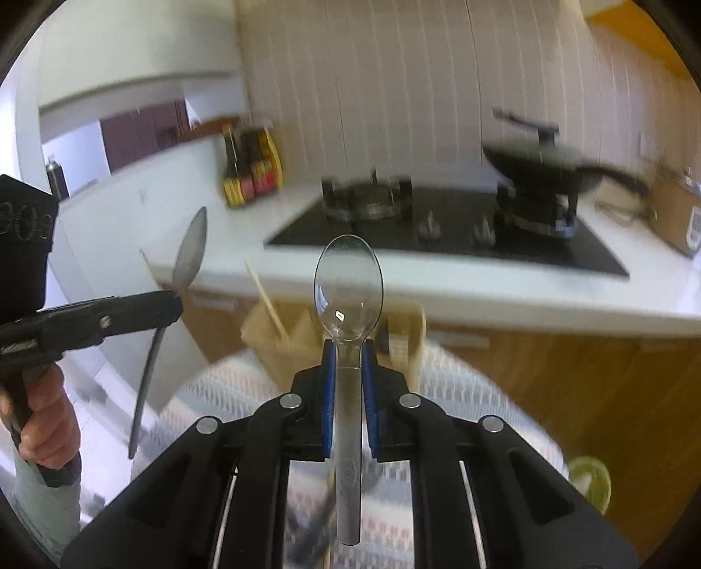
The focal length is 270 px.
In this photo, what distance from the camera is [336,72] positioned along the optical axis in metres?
0.68

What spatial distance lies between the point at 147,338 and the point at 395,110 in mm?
996

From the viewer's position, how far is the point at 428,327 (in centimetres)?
40.2

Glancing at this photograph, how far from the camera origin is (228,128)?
0.67m

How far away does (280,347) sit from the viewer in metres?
0.26

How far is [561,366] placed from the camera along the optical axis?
375 mm

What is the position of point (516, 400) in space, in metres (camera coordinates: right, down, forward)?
(0.355, 0.247, 0.456)

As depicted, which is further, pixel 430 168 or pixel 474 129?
pixel 430 168

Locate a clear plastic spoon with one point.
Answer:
[349, 285]

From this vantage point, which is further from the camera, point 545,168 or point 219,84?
point 219,84

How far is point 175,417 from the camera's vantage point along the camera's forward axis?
1.132 ft

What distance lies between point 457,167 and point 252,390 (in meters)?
0.83

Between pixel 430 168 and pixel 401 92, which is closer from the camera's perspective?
pixel 401 92

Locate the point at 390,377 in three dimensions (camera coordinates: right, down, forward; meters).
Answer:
(0.015, 0.035, 0.097)

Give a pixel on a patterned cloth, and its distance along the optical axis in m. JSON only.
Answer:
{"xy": [460, 394], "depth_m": 0.324}

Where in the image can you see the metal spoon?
(189, 258)

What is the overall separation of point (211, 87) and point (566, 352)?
1382 millimetres

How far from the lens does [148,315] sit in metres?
0.11

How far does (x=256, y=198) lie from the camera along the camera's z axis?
85.3cm

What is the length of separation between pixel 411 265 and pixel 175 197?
672 mm
